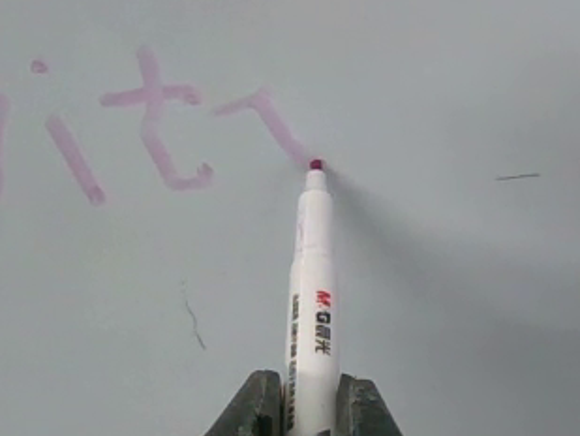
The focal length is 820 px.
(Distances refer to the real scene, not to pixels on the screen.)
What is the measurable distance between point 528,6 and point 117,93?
0.285 feet

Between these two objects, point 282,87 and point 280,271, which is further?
point 280,271

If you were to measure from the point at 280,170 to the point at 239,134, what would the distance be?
0.044ft

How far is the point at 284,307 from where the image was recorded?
21.6 centimetres

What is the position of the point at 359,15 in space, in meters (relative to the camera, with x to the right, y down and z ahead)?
(0.014, -0.040, 0.169)

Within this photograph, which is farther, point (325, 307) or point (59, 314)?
point (59, 314)

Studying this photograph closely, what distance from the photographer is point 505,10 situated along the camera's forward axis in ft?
0.557

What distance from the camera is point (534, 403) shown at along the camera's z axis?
9.88 inches

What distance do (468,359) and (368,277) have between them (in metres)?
0.047

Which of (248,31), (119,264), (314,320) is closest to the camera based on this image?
(314,320)

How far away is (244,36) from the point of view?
17.0cm

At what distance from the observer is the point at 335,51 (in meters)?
0.173

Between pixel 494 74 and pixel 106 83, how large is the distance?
0.082 m

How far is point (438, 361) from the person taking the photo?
235 millimetres

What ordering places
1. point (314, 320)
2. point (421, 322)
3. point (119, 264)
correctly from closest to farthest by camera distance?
point (314, 320) < point (119, 264) < point (421, 322)

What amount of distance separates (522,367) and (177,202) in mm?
118

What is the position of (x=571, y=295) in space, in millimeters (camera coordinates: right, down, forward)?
(79, 22, 223)

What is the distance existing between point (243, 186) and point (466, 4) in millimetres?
64

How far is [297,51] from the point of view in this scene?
17.2 centimetres

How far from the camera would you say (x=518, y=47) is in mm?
175

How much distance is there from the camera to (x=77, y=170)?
7.27 inches

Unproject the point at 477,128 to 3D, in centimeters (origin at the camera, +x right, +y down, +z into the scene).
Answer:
(4.3, -2.0, 18.7)

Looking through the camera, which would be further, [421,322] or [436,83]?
[421,322]
